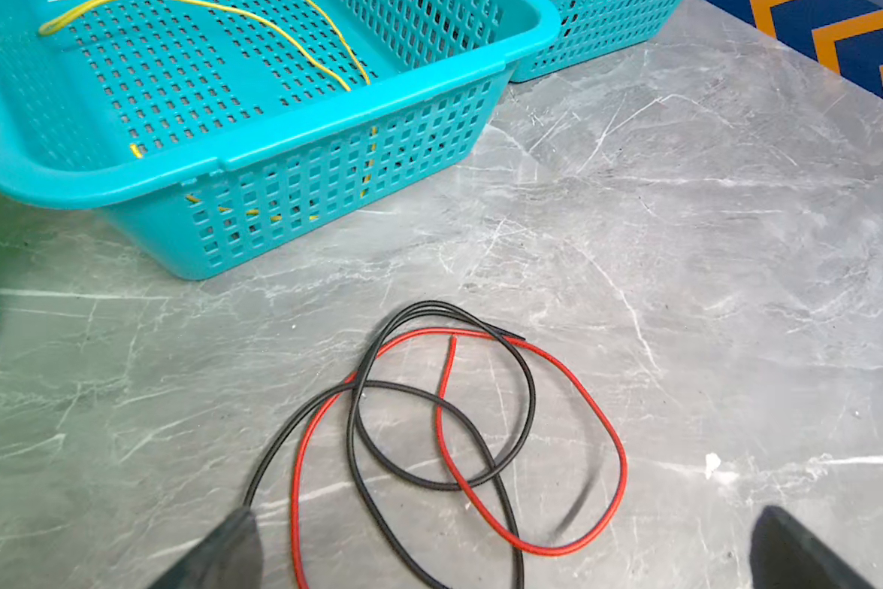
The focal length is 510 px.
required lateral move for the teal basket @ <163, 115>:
Left.
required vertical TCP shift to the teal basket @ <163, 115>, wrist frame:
Up: 0.013 m.
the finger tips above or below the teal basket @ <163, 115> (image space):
Below.
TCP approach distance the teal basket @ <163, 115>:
0.268 m.
